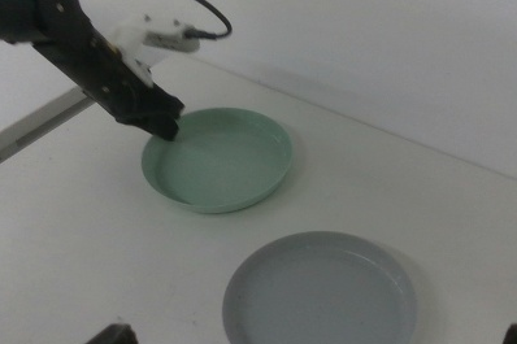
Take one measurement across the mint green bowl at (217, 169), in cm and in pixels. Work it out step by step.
Real span ≈ 18.1 cm
Edge pixels: (142, 160), (290, 160)
Apparent span = 290 − 142 = 148 px
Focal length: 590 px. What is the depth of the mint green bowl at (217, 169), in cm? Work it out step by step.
Distance = focal length × real span / apparent span = 590 × 18.1 / 148 = 72.2 cm
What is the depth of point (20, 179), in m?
0.738
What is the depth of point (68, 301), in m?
0.605
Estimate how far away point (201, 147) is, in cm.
75.4
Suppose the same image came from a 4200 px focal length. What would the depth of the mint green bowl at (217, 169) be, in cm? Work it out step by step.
Distance = focal length × real span / apparent span = 4200 × 18.1 / 148 = 513.6 cm
